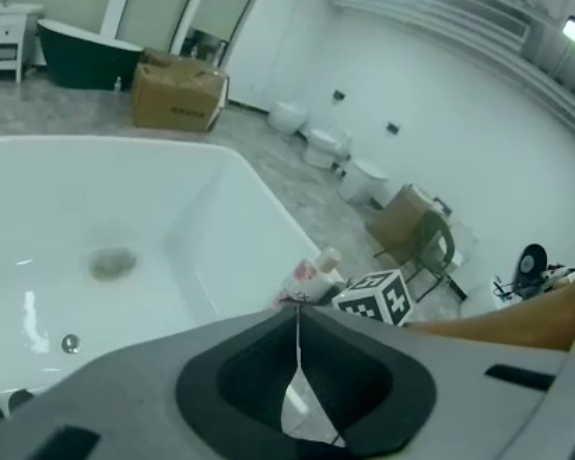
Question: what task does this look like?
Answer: handling a bottle at the tub, maybe to clean it

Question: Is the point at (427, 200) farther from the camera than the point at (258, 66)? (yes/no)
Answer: no

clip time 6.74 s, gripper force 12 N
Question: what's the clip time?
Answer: 6.74 s

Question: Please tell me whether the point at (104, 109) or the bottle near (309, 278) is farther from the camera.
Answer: the point at (104, 109)

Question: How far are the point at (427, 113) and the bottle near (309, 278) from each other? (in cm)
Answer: about 316 cm

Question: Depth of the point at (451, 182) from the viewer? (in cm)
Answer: about 228 cm

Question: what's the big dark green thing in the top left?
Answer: a bathtub

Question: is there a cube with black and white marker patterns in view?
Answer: yes, near the gripper

